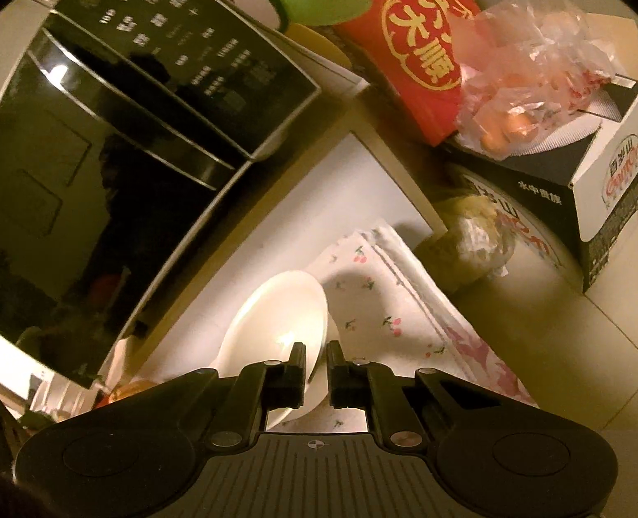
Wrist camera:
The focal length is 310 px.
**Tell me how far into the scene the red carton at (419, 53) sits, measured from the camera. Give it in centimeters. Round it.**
Approximately 33 cm

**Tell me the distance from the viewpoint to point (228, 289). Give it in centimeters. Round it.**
Approximately 33 cm

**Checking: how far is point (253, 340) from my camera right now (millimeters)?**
Approximately 204 mm

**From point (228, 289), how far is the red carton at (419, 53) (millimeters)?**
Approximately 385 mm

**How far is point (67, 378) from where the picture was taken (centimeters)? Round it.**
Approximately 28 cm

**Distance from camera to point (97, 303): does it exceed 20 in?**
No

